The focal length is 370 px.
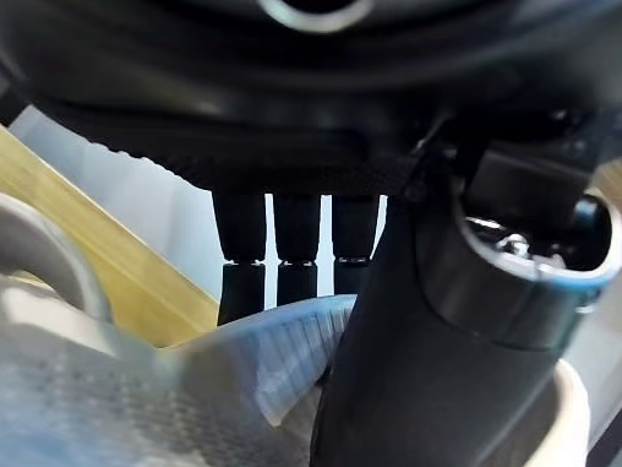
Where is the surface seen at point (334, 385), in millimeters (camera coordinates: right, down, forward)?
(5, 33, 77)

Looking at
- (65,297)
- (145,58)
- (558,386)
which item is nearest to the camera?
(145,58)

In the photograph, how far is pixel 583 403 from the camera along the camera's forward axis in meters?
0.073

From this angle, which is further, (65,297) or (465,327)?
(65,297)

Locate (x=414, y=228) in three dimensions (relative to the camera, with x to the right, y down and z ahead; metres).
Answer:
(0.016, -0.001, 0.057)

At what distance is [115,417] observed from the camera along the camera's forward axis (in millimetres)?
72

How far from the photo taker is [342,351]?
7.6cm

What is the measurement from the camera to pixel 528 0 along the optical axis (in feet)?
0.134

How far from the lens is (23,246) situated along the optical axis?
14.8cm

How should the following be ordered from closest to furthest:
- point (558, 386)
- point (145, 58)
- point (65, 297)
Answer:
1. point (145, 58)
2. point (558, 386)
3. point (65, 297)

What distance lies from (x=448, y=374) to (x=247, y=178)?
55 millimetres

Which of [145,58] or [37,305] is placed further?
[37,305]

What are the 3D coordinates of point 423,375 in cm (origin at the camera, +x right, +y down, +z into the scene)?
(1.9, 2.4, 6.0)

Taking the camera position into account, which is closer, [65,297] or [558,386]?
[558,386]

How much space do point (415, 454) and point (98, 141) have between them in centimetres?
7.9

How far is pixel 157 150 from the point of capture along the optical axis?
0.208 feet

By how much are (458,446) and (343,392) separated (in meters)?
0.024

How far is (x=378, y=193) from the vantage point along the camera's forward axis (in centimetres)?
7.6

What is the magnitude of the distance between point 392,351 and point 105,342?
68 mm

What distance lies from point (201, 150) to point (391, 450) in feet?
0.215

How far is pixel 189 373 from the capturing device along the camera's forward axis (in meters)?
0.102

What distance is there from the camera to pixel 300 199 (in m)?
0.141
